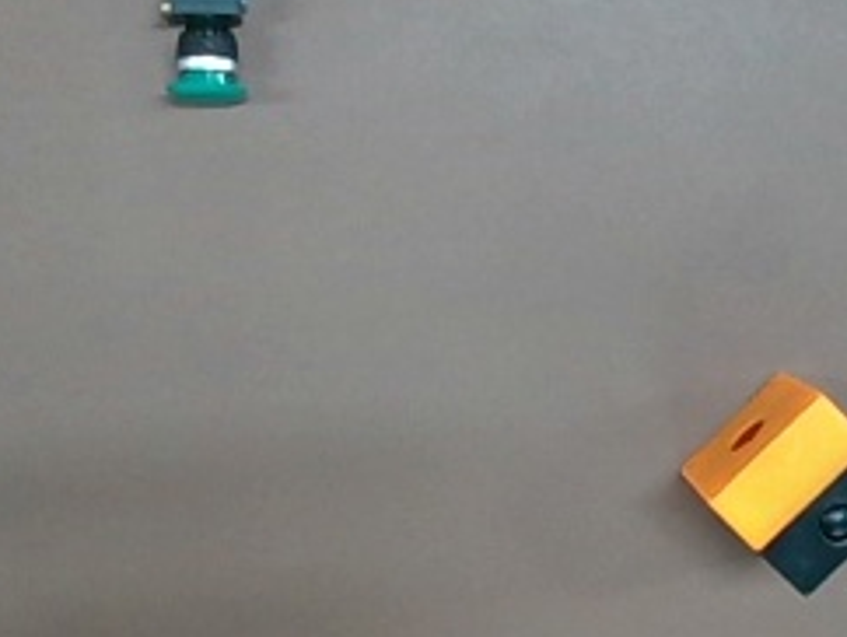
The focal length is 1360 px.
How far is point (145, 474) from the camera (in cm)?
69.5
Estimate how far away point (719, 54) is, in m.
0.657
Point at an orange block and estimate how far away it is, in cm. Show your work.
Pixel: (778, 456)
Opposite edges: (716, 514), (833, 402)
Apparent size = sqrt((833 - 716)**2 + (514 - 402)**2) = 162 px
Actual size ~ 7.2 cm
Depth = focal length * actual size / apparent size = 1360 * 7.2 / 162 = 60.4 cm
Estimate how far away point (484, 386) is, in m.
0.684
